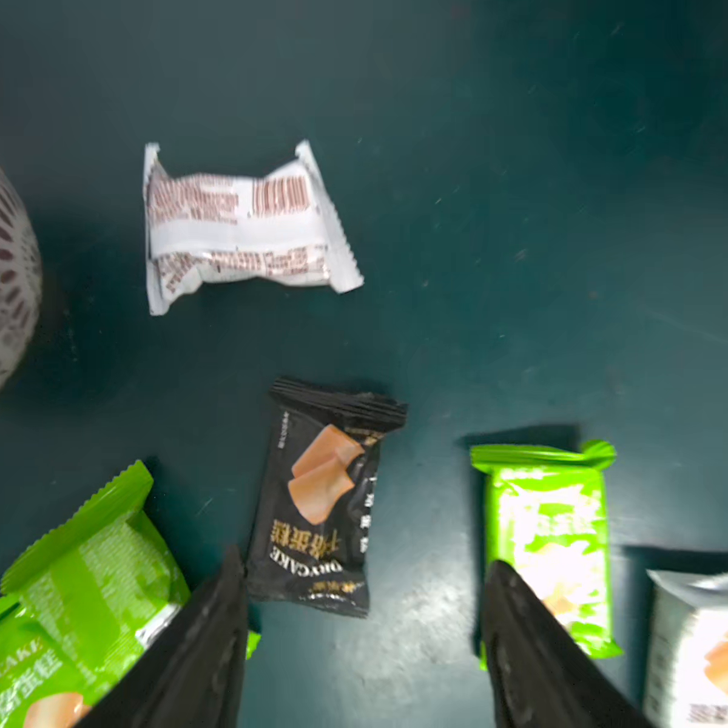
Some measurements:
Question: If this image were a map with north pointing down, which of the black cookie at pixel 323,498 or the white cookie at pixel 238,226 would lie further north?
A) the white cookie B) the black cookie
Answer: B

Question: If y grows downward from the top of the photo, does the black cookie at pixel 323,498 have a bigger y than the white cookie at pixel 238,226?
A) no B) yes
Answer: B

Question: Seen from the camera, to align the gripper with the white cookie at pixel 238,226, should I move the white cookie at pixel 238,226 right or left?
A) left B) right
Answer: B

